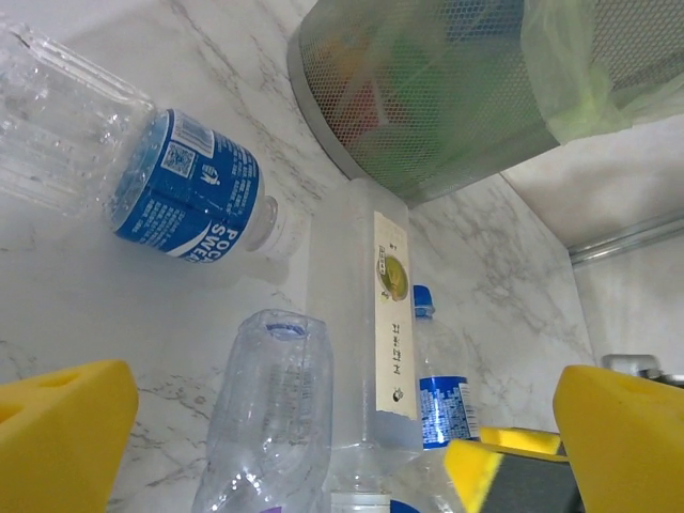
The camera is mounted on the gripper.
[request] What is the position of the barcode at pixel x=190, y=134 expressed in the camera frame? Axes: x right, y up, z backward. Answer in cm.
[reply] (-6.4, 5.1, -17.8)
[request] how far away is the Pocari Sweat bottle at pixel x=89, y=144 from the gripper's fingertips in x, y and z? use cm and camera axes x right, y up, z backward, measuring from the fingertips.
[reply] (-12.9, 8.6, -11.7)
